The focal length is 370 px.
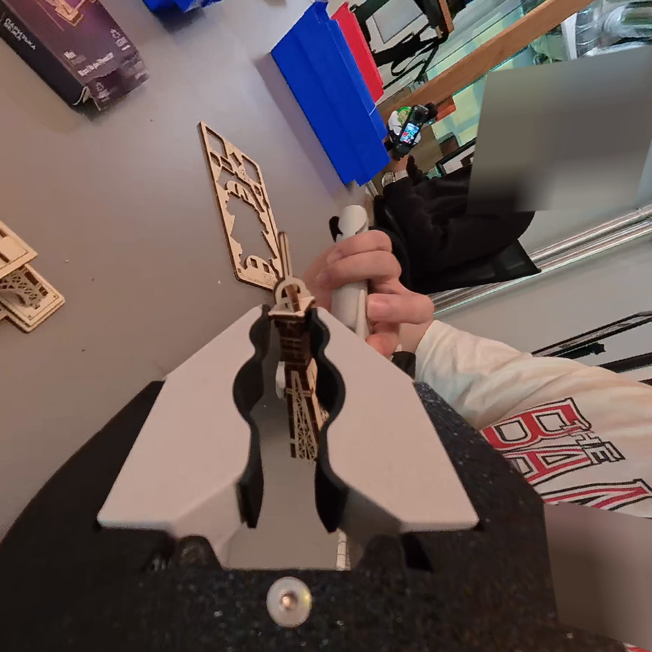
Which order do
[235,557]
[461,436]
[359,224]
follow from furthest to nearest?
[359,224] > [235,557] > [461,436]

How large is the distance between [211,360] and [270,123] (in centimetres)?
51.0

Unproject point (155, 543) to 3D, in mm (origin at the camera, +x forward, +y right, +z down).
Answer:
(56, -29, 36)

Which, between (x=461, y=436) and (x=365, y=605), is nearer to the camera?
(x=365, y=605)

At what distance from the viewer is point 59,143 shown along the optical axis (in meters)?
0.203

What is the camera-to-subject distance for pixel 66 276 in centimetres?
17.6

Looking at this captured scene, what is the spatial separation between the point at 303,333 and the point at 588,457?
34.9 cm

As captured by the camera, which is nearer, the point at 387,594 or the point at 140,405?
the point at 387,594

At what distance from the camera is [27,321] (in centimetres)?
14.6

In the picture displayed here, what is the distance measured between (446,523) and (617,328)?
1.104 metres

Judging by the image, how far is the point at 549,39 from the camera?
14.655ft

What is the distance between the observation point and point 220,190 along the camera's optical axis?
33.2 centimetres

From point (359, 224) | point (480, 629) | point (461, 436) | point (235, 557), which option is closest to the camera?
point (480, 629)

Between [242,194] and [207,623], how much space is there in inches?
14.63

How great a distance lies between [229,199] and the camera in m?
0.347

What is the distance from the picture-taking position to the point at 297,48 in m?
0.644

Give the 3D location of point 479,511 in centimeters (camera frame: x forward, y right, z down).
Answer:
(6.7, 2.7, 3.4)

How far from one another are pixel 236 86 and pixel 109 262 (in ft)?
1.191

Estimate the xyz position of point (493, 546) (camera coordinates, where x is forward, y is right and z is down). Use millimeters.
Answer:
(61, 27, 37)

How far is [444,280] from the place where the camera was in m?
1.228

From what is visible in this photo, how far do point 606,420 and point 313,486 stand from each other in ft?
0.976

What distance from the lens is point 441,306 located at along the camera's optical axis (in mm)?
4023
